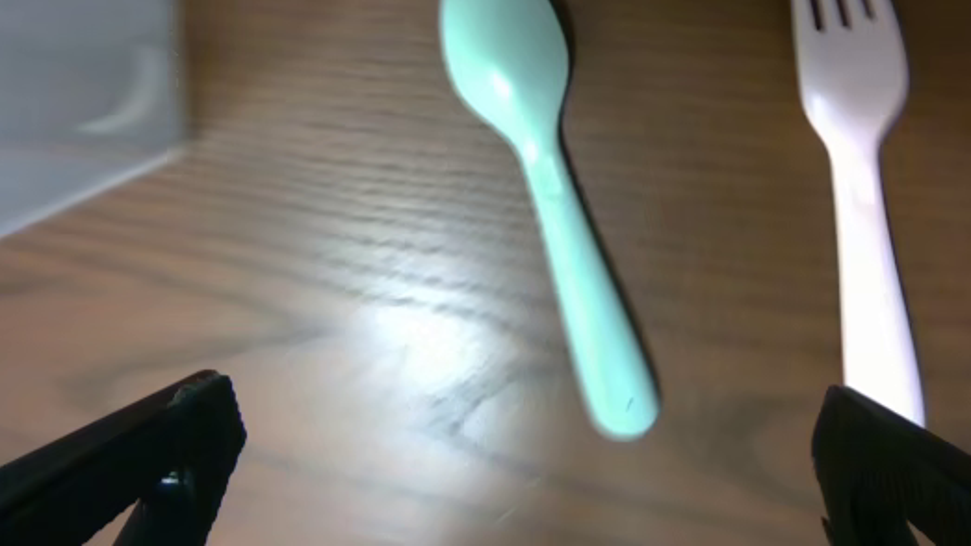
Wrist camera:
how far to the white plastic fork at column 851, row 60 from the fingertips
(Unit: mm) 131 millimetres.
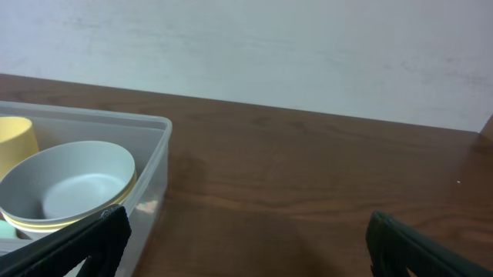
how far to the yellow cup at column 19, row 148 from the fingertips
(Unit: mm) 292 millimetres.
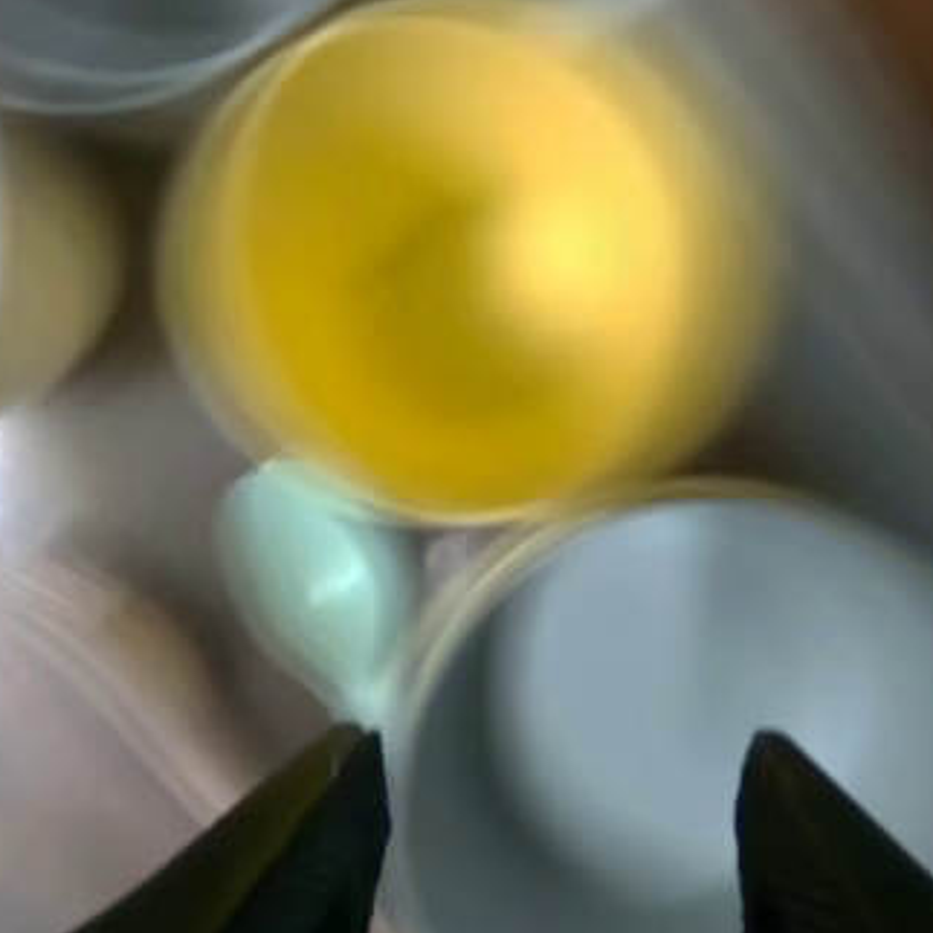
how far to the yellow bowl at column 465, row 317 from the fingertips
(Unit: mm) 78 millimetres.
